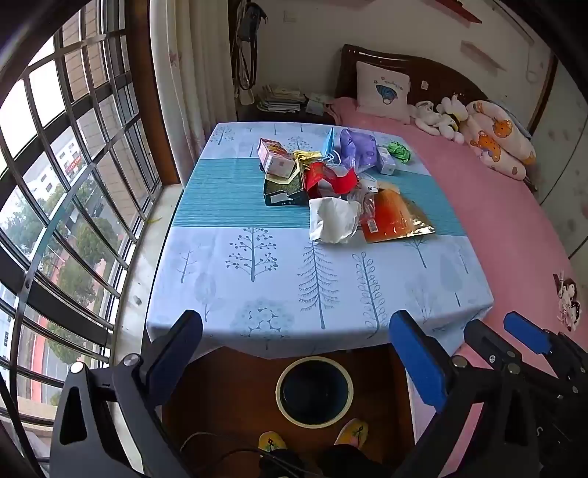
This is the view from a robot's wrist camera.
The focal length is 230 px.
Question: Judge whether the point at (358, 60) lies more than 44 centimeters away from the camera. Return JSON.
Answer: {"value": true}

Question: Please identify which of the point at (290, 242) and the point at (165, 214) is nearest the camera. Return JSON.
Answer: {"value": "point at (290, 242)"}

Question: What's the distance between the point at (138, 113) and the point at (228, 244) in cm? Return JSON.
Answer: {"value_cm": 75.4}

Question: whats closer to the camera the point at (138, 113) or the point at (333, 81)
Return JSON.
Answer: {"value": "point at (138, 113)"}

Question: Can you tell how far the point at (228, 244) is from the camera in cm? Return JSON.
Answer: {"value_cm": 37.6}

Question: What is the direct line distance between the point at (165, 214) and the point at (333, 81) in cm? Return JSON.
Answer: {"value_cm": 137.6}

